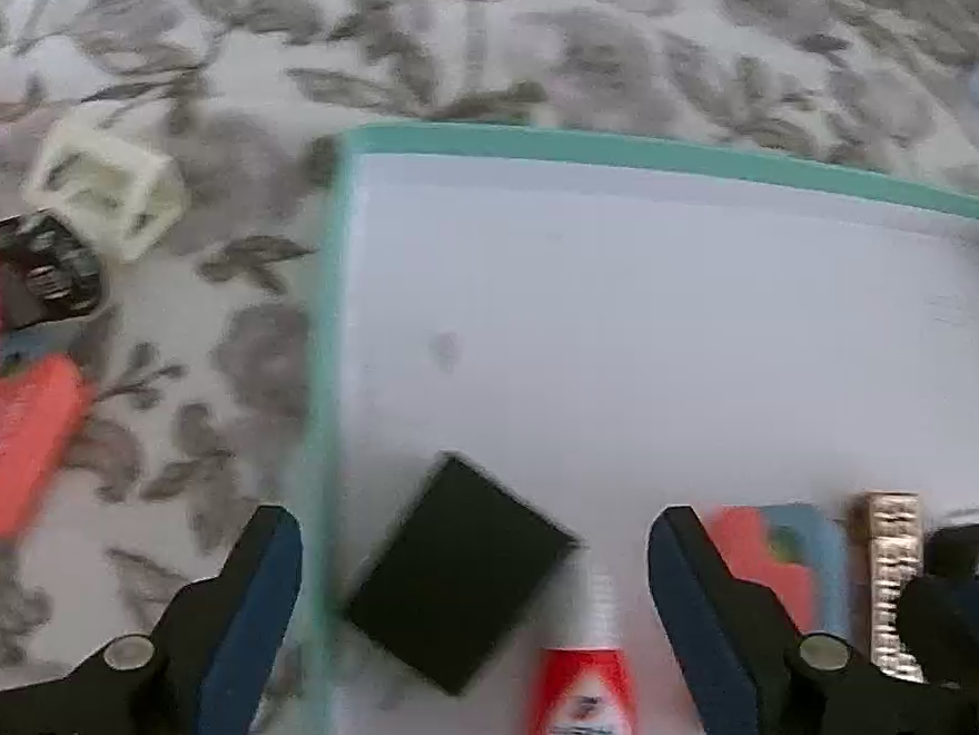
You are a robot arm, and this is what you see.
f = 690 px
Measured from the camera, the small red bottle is 15.5 centimetres away.
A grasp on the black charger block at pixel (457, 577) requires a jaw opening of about 3.8 centimetres.
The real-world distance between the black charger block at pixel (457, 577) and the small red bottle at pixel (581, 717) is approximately 5.1 centimetres.
